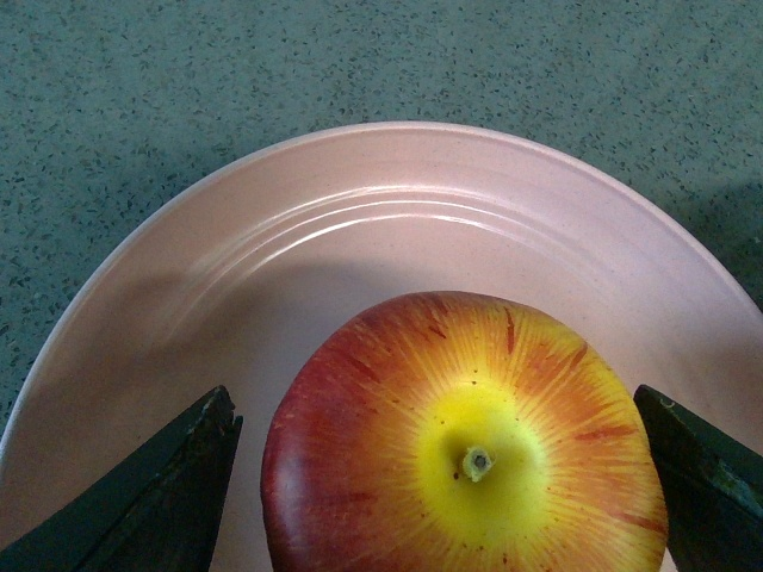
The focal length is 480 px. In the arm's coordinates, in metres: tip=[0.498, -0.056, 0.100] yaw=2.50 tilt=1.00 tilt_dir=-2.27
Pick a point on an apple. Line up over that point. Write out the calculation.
Apple: pixel (477, 442)
Where the gripper would land: (422, 392)
Error right in the image ≈ 0.004 m
Error up in the image ≈ -0.015 m
Image right, in the arm's axes = (cos(yaw), sin(yaw)) = (cos(2.50), sin(2.50)) = (-0.801, 0.598)
Image up, in the arm's axes = (-sin(yaw), cos(yaw)) = (-0.598, -0.801)
Move = error right * image right + error up * image up = 0.004 * (-0.801, 0.598) + (-0.015) * (-0.598, -0.801) = (0.006, 0.014) m
New position = tip + move = (0.498, -0.056) + (0.006, 0.014) = (0.504, -0.042) m
Length of the move = sqrt(0.006^2 + 0.014^2) = 0.015 m
Already lined up (within 0.02 m)? 0.015 < 0.02, so yes
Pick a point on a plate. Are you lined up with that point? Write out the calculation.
Plate: pixel (359, 228)
Where the gripper would land: (422, 392)
Error right in the image ≈ -0.013 m
Error up in the image ≈ 0.058 m
Image right, in the arm's axes = (cos(yaw), sin(yaw)) = (cos(2.50), sin(2.50)) = (-0.801, 0.598)
Image up, in the arm's axes = (-sin(yaw), cos(yaw)) = (-0.598, -0.801)
Move = error right * image right + error up * image up = -0.013 * (-0.801, 0.598) + 0.058 * (-0.598, -0.801) = (-0.024, -0.054) m
New position = tip + move = (0.498, -0.056) + (-0.024, -0.054) = (0.474, -0.110) m
Length of the move = sqrt((-0.024)^2 + (-0.054)^2) = 0.059 m
Lined up (within 0.02 m)? 0.059 >= 0.02, so no
